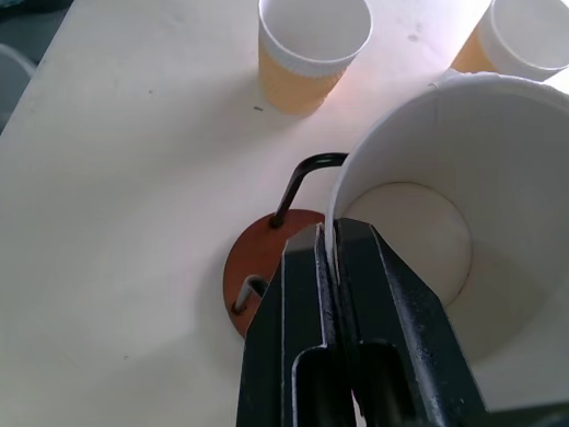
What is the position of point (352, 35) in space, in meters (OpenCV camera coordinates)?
(0.045, -0.116, 0.281)

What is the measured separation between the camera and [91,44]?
0.319m

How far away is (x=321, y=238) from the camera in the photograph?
0.087m

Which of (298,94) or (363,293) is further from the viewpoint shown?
(298,94)

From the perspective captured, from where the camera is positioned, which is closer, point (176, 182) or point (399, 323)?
point (399, 323)

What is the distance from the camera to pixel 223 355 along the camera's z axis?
26.7cm

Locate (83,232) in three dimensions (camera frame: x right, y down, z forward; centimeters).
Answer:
(-12.8, 1.2, 27.6)

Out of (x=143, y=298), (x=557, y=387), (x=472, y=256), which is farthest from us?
(x=143, y=298)

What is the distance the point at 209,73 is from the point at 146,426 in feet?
0.809

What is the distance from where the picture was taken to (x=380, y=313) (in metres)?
0.064

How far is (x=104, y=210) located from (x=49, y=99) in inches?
3.55

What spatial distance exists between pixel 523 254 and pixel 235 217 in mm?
200

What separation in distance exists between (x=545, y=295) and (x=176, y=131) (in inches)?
10.10

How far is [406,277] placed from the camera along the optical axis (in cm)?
7.0

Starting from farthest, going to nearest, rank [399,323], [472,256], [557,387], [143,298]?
[143,298]
[472,256]
[557,387]
[399,323]

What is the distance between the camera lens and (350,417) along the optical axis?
6.1cm

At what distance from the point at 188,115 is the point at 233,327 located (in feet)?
0.510

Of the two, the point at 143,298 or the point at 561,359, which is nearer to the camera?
the point at 561,359

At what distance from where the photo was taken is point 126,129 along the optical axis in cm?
30.4

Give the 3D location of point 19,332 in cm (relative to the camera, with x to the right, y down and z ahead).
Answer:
(-15.3, 6.9, 24.9)

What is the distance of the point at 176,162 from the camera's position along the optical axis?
1.001 ft

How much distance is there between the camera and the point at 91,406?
24.5 centimetres

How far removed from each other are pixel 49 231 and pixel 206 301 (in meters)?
0.107
